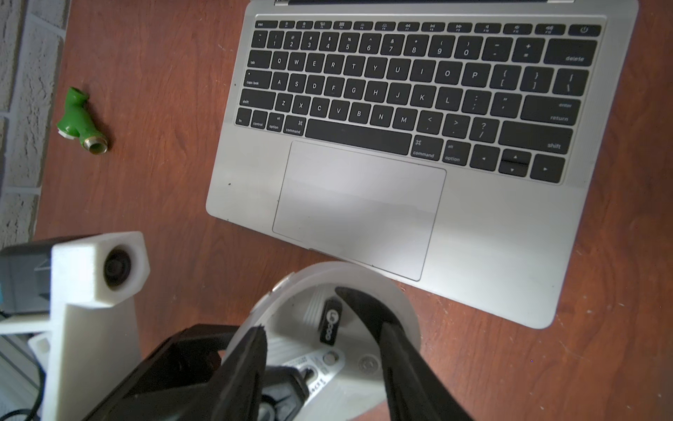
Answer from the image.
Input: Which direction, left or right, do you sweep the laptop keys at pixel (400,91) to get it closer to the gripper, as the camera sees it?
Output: left
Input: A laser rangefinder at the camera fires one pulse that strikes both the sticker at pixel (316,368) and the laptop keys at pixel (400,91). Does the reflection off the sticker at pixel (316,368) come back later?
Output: no
